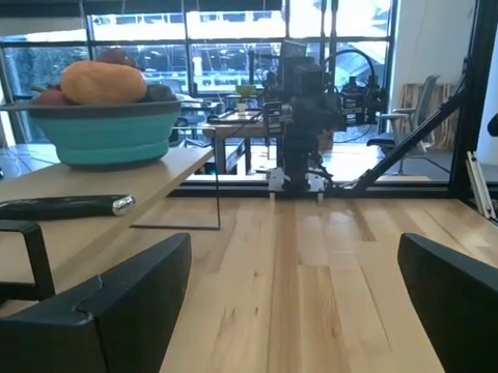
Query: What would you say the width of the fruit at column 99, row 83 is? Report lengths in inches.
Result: 1.9
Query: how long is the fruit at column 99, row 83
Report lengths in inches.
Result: 3.6
